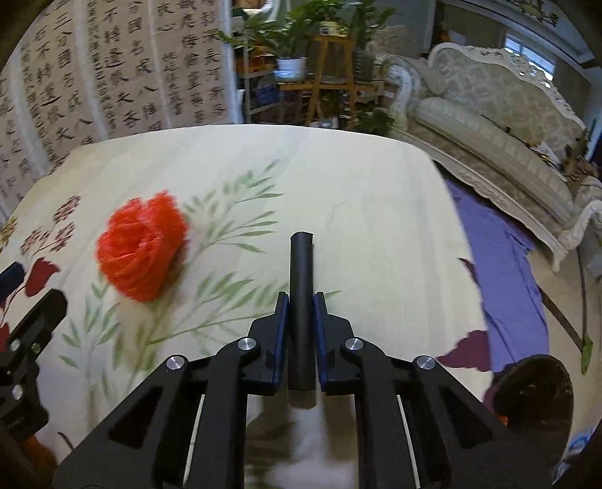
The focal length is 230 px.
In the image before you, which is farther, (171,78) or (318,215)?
(171,78)

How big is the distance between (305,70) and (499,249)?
4.638 feet

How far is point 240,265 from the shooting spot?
0.144m

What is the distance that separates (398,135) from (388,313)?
162.1 centimetres

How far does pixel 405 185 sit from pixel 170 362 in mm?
222

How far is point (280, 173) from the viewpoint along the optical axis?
0.209m

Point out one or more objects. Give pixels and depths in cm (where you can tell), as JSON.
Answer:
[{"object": "purple cloth", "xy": [504, 263]}, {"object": "dark round bin", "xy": [534, 399]}, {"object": "black tube", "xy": [301, 271], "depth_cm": 13.1}, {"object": "flowered tablecloth", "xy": [358, 196], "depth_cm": 18.9}]

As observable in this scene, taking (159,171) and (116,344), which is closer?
(116,344)

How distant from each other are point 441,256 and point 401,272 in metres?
0.039

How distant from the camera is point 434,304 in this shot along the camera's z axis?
4.90 inches

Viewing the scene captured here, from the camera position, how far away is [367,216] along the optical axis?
0.173 metres

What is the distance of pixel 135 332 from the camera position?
0.357ft

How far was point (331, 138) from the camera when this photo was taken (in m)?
0.257

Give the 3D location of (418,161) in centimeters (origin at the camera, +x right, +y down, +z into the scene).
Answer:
(13.5, -9.5, 23.4)

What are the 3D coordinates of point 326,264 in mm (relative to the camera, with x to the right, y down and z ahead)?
(15, 14, 145)

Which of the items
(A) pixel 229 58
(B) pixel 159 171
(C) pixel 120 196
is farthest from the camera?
(A) pixel 229 58

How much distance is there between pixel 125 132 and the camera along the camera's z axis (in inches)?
26.19

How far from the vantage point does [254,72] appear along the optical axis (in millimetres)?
1052
